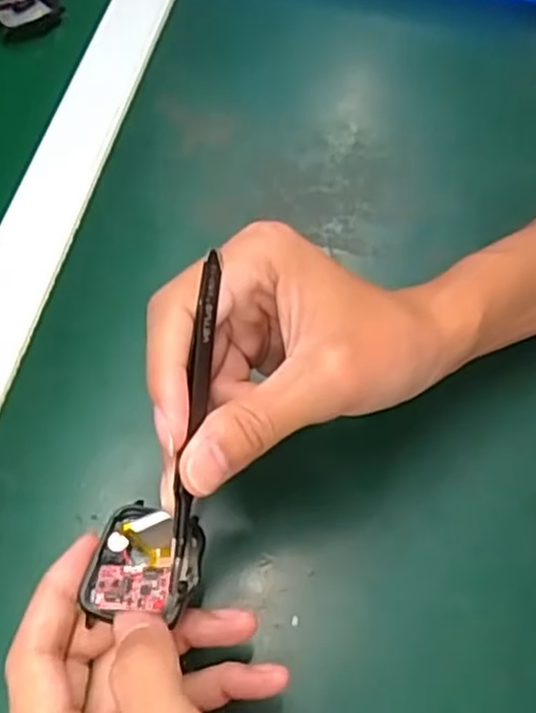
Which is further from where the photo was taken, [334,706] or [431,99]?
[431,99]

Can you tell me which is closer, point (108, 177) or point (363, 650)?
point (363, 650)

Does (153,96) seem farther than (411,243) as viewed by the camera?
Yes

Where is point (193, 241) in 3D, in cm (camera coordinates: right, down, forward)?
(-4.1, -6.3, 39.7)

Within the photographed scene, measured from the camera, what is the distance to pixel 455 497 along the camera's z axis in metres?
0.337

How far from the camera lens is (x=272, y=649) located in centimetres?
29.7

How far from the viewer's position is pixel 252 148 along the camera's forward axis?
44.0 centimetres

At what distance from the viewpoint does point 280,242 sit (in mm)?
267

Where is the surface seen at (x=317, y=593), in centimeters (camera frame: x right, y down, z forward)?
(2.1, 10.3, 31.0)

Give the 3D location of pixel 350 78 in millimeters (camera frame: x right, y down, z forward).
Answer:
(55, -185, 481)

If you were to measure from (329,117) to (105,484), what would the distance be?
272 millimetres

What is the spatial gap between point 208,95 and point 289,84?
0.055 metres

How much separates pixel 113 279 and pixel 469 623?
24.2cm

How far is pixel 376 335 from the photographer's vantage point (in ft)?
0.861

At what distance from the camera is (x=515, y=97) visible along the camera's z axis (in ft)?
1.561

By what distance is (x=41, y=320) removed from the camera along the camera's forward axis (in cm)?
37.5

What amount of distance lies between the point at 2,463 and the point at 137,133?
0.218 m

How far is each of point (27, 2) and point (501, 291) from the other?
1.263 ft

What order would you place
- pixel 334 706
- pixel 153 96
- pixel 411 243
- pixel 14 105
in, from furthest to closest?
pixel 14 105 > pixel 153 96 > pixel 411 243 > pixel 334 706

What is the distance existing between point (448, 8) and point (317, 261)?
36.1 centimetres

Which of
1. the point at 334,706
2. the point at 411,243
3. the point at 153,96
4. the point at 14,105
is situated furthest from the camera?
the point at 14,105

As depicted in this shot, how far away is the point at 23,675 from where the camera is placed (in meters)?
0.228

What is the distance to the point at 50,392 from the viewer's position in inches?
13.69
